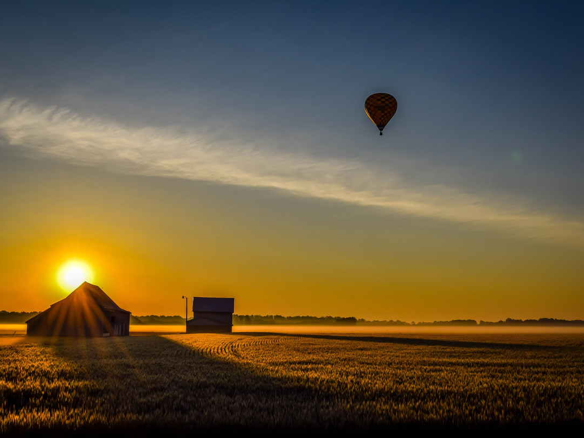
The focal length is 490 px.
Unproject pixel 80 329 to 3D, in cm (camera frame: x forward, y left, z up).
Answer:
(6301, 2709, -1421)

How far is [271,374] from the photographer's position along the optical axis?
18.4m

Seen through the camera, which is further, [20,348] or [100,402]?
[20,348]

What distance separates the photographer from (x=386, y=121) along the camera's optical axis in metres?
35.6

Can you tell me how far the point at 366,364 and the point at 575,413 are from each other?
13.4 m

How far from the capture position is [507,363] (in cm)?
2621

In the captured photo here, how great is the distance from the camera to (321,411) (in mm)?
10515

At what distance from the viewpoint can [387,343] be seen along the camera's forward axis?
48.8 m

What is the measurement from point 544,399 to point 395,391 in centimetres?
392

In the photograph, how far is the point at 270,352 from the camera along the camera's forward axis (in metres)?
32.8

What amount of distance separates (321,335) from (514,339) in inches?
1050

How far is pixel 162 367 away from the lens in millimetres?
21480

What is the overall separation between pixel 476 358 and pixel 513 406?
19.5m

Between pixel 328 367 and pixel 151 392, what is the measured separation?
9.85m

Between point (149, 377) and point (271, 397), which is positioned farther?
point (149, 377)

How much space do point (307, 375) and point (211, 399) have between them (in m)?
6.04

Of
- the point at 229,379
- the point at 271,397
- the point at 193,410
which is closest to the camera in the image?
the point at 193,410

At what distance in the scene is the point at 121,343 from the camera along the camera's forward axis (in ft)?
144

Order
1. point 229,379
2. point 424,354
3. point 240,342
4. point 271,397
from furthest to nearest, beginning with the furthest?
1. point 240,342
2. point 424,354
3. point 229,379
4. point 271,397

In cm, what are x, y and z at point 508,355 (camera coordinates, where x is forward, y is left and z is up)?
(3263, -1434, -905)

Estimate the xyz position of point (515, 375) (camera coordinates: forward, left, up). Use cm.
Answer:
(1993, -906, -634)

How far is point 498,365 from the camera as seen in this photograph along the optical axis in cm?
2532

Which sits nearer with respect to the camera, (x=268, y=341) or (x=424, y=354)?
(x=424, y=354)
